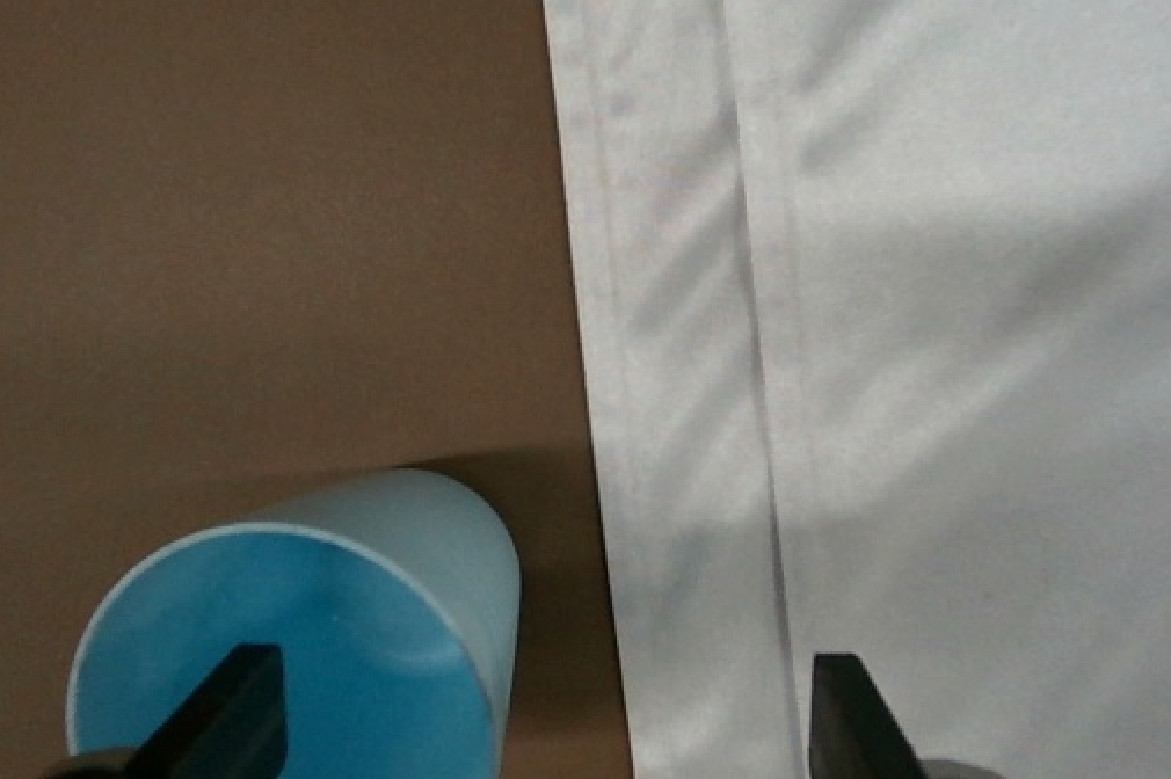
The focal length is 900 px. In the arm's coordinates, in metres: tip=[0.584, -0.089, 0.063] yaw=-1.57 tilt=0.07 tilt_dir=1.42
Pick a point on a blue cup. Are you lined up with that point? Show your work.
Blue cup: at (379, 766)
Where the gripper would land: (583, 574)
Gap right in the image ~ -0.044 m
Gap up in the image ~ -0.033 m
Image right, in the arm's axes = (cos(yaw), sin(yaw)) = (cos(-1.57), sin(-1.57)) = (0.001, -1.000)
Image up, in the arm's axes = (-sin(yaw), cos(yaw)) = (1.000, 0.001)
Move = gap right * image right + gap up * image up = -0.044 * (0.001, -1.000) + (-0.033) * (1.000, 0.001) = (-0.033, 0.044) m
Goal = tip + move = (0.584, -0.089) + (-0.033, 0.044) = (0.551, -0.045) m
Length of the move = sqrt((-0.033)**2 + 0.044**2) = 0.055 m
Lined up (within 0.02 m)? 0.055 >= 0.02, so no
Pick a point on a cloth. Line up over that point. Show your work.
Cloth: at (951, 86)
Where the gripper would land: (583, 574)
Gap right in the image ~ 0.090 m
Gap up in the image ~ 0.119 m
Image right, in the arm's axes = (cos(yaw), sin(yaw)) = (cos(-1.57), sin(-1.57)) = (0.001, -1.000)
Image up, in the arm's axes = (-sin(yaw), cos(yaw)) = (1.000, 0.001)
Move = gap right * image right + gap up * image up = 0.090 * (0.001, -1.000) + 0.119 * (1.000, 0.001) = (0.119, -0.090) m
Goal = tip + move = (0.584, -0.089) + (0.119, -0.090) = (0.703, -0.179) m
Length of the move = sqrt(0.119**2 + (-0.090)**2) = 0.149 m
Lined up before the move (within 0.02 m)? 0.149 >= 0.02, so no
